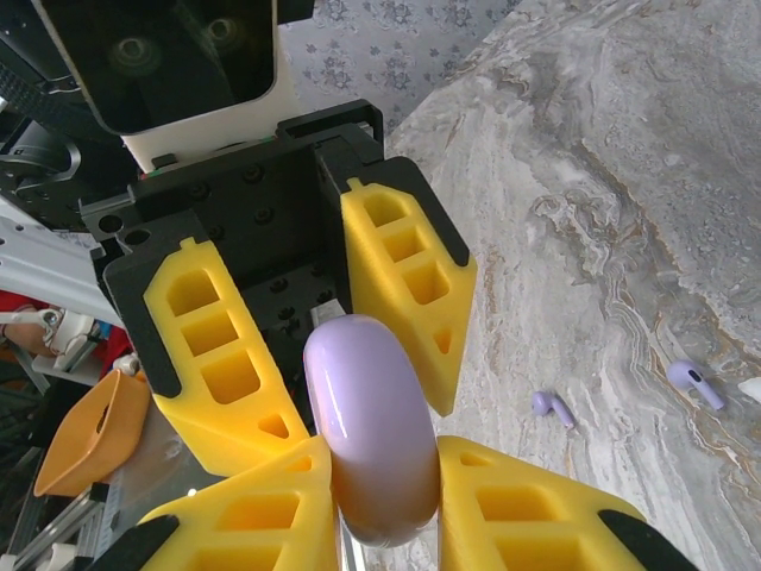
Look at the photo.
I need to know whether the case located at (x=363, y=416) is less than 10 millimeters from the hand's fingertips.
no
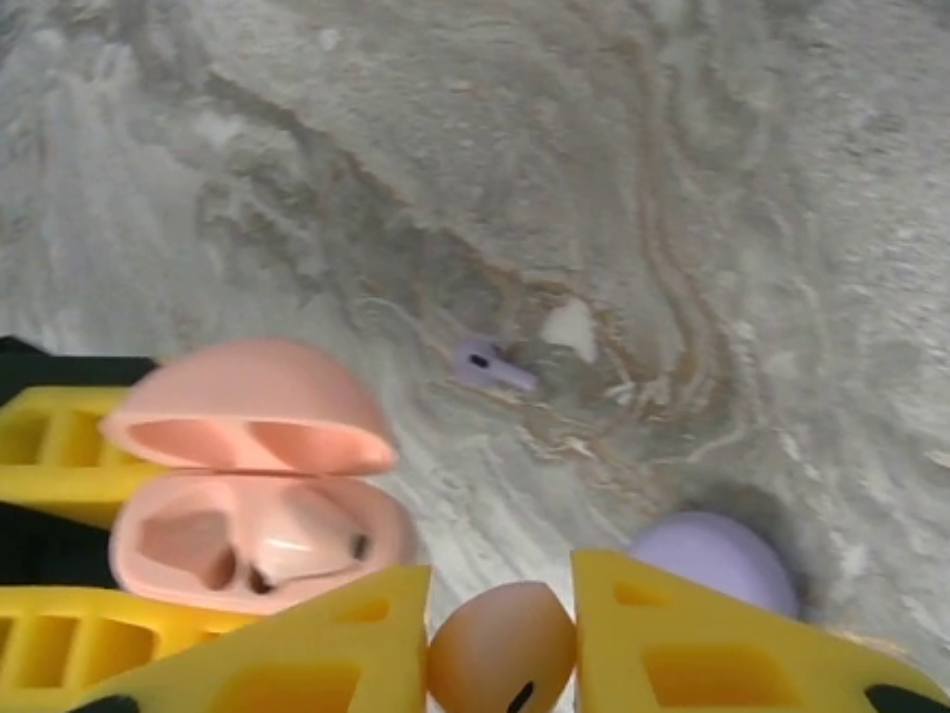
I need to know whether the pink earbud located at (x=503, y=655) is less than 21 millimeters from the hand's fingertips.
yes
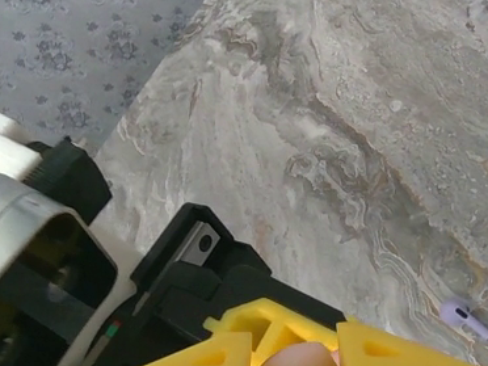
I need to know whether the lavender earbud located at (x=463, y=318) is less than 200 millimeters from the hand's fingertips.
no
